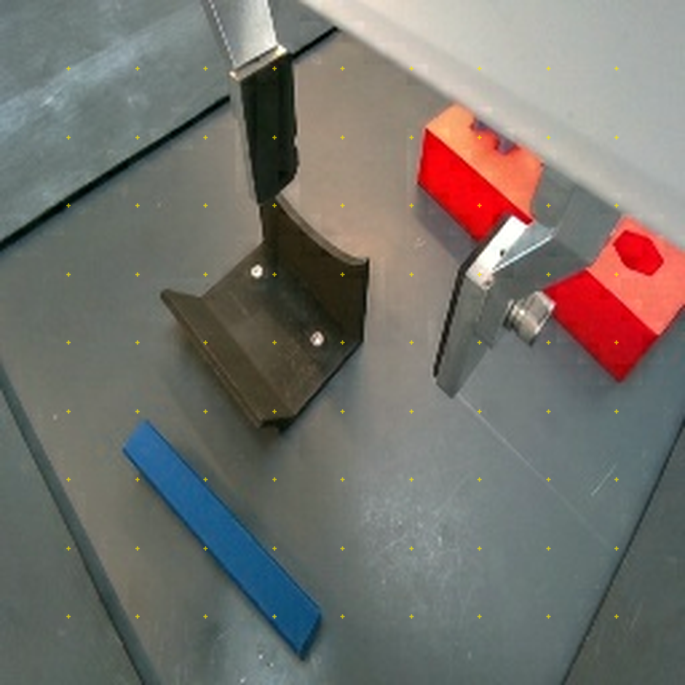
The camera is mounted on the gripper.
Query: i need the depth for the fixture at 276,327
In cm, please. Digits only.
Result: 34.3
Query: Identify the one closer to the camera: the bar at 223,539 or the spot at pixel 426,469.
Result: bar at 223,539
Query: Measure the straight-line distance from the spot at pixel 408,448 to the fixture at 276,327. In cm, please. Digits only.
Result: 12.7
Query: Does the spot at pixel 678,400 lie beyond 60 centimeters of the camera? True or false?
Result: False.
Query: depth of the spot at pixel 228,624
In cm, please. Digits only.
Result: 25.7
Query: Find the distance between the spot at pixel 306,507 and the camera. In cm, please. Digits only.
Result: 28.8
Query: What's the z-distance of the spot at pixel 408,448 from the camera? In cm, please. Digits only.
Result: 30.6
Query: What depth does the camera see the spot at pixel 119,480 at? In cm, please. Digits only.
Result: 29.6
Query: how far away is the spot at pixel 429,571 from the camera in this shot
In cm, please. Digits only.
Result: 27.0
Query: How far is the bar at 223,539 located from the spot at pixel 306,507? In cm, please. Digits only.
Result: 6.2
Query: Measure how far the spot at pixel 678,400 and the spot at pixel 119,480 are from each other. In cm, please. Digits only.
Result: 42.5
